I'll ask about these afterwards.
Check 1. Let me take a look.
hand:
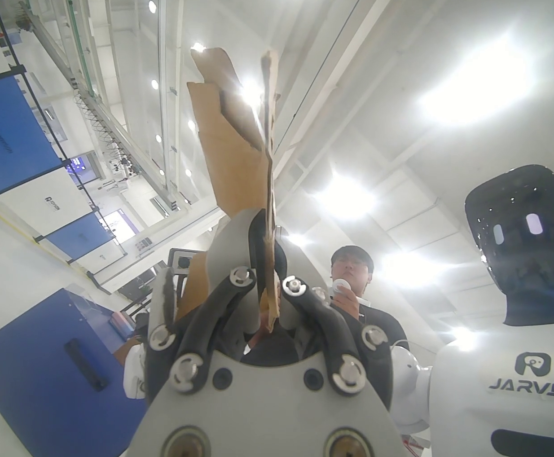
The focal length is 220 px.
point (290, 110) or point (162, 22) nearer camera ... Point (162, 22).
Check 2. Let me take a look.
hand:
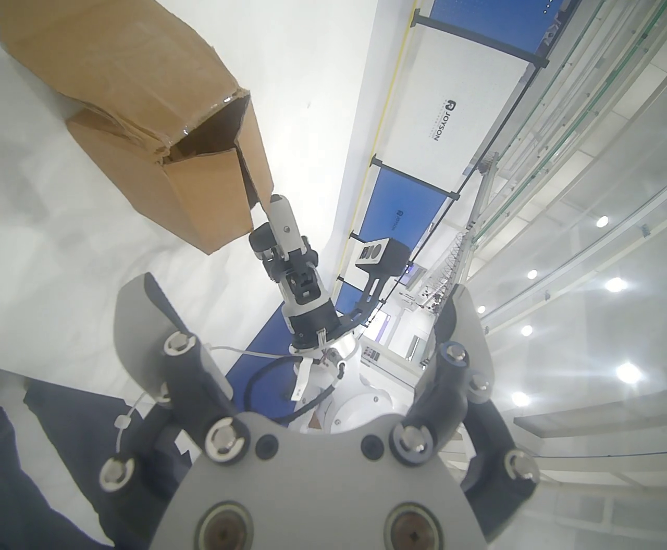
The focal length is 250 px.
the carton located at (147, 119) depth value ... 0.11 m.
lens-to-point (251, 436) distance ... 0.06 m.
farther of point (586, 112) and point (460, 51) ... Point (586, 112).
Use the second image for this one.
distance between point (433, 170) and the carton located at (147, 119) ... 3.32 m.
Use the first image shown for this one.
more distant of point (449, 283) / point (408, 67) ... Point (449, 283).
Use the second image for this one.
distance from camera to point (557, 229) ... 4.19 m.
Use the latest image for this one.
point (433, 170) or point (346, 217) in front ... Point (433, 170).
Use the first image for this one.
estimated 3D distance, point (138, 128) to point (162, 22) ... 3.44 m.
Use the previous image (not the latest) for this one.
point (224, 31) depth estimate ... 3.62 m.
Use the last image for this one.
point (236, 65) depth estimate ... 0.21 m.
